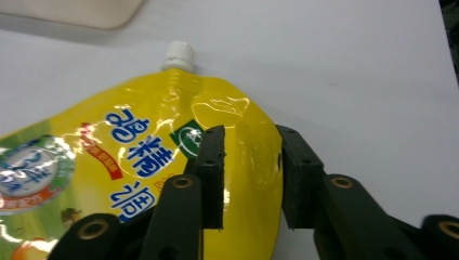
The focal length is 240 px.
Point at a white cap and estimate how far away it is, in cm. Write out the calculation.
Pixel: (181, 52)
Edges: (166, 55), (192, 57)
Apparent size = √((192 − 166)² + (57 − 55)²) = 26 px
True size ≈ 1.8 cm
Distance from the camera = focal length × true size / apparent size = 240 × 1.8 / 26 = 16.6 cm
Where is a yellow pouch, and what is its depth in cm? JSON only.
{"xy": [90, 163], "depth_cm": 12.8}
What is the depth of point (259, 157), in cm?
9.6
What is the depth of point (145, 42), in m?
0.192
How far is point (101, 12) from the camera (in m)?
0.180
